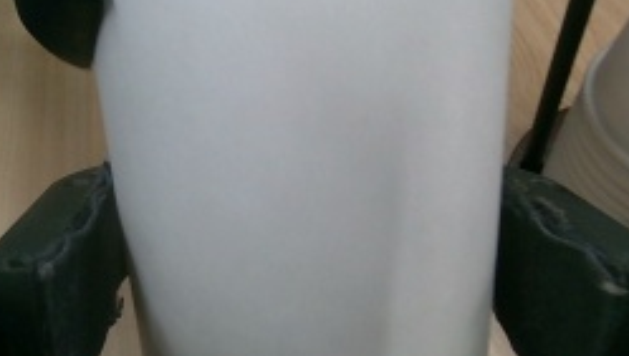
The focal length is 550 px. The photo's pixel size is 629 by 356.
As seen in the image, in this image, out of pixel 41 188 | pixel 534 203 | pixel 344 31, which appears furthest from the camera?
pixel 41 188

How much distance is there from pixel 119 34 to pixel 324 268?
3.8cm

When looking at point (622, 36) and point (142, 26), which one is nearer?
point (142, 26)

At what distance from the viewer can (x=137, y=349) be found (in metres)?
0.20

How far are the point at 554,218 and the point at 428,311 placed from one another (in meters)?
0.02

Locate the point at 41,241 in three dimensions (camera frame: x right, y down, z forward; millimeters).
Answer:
(-35, 8, 67)

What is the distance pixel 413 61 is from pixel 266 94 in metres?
0.02

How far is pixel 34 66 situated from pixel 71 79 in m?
0.03

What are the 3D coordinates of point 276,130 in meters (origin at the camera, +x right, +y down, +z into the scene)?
(-0.004, -0.005, 0.062)

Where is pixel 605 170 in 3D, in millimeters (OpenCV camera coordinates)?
(85, -2, 171)

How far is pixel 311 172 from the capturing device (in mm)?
64

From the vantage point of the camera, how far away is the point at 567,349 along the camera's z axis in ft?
0.24

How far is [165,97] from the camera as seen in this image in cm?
6.4

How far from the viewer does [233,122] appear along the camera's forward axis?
6.2cm

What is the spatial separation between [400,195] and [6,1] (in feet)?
1.17

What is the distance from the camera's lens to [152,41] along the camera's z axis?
0.204ft

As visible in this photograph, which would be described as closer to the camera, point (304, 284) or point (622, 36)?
point (304, 284)

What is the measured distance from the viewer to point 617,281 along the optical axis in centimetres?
6.9

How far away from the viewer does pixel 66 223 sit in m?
0.07

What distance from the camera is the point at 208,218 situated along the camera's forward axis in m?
0.07

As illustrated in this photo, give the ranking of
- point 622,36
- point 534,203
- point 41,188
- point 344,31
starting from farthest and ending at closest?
point 41,188 > point 622,36 > point 534,203 > point 344,31

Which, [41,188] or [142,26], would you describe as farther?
[41,188]
